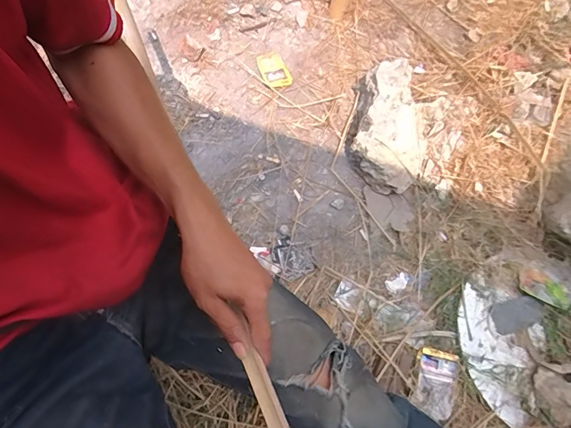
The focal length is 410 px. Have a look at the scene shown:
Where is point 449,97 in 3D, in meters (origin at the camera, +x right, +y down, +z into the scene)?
(0.401, -0.289, 1.044)

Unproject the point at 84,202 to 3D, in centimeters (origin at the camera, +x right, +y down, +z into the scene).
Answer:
(-20.6, -1.2, 39.8)

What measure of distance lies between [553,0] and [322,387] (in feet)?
4.14

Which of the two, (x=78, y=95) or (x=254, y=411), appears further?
(x=254, y=411)

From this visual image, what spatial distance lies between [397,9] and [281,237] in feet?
2.40

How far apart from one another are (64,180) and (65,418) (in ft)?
0.81

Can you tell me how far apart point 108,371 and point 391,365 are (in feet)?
1.72

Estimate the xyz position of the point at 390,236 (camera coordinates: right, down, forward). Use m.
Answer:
(0.227, 0.050, 0.910)

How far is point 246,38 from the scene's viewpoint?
3.378 ft

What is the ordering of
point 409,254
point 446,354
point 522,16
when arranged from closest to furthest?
point 446,354 < point 409,254 < point 522,16

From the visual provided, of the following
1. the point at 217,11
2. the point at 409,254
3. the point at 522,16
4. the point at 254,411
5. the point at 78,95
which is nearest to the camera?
the point at 78,95

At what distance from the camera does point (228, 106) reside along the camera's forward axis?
0.97 meters

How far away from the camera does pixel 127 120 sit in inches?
14.94

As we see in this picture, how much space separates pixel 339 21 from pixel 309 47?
0.376 feet

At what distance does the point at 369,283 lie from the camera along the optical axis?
0.87m

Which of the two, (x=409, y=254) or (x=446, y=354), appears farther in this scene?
(x=409, y=254)

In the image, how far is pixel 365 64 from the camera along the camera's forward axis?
1.06 meters

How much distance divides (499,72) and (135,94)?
101.1 centimetres

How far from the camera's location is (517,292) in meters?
0.88

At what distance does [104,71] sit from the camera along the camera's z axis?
1.249 feet

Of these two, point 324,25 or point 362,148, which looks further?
point 324,25

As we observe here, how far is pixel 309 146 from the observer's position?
38.19 inches

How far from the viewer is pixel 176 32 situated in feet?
3.26
